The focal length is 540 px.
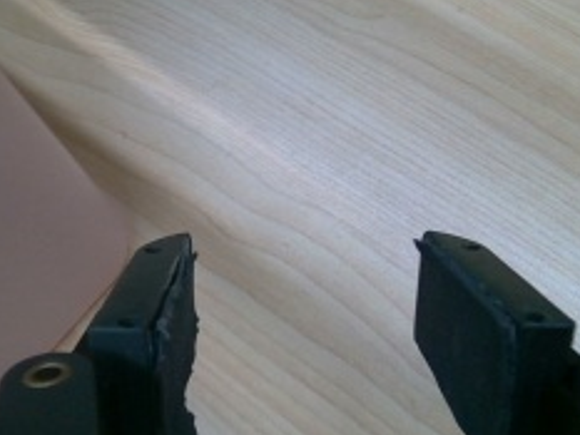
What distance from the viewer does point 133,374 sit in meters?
0.070

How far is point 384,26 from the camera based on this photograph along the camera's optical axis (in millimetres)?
254

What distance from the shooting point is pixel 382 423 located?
0.620 feet

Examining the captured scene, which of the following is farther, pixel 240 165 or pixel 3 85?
pixel 240 165

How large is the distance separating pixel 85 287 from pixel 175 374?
13.5 cm

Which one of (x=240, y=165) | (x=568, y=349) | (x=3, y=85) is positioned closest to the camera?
(x=568, y=349)

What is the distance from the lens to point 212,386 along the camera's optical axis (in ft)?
0.648

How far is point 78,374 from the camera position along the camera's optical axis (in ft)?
0.215

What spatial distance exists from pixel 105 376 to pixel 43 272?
4.68 inches

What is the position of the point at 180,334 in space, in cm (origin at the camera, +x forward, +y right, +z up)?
(8.4, -1.7, -1.9)

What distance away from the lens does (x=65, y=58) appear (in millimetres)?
262

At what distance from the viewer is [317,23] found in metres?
0.258

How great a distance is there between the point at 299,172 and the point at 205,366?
0.088 m

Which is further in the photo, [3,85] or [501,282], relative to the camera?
[3,85]

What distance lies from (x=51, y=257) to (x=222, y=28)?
143 mm

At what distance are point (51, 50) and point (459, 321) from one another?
0.249 metres

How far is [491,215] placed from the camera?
0.216 meters

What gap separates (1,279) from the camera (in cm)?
15.8

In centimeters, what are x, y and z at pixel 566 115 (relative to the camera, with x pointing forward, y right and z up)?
(23.0, 11.4, 4.2)

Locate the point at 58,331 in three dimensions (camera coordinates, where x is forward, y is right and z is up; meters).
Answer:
(0.199, -0.088, -0.044)

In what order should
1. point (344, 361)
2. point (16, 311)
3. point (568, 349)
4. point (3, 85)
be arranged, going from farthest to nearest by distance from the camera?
point (344, 361), point (16, 311), point (3, 85), point (568, 349)

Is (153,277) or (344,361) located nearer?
(153,277)

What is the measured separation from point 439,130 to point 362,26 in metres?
0.065
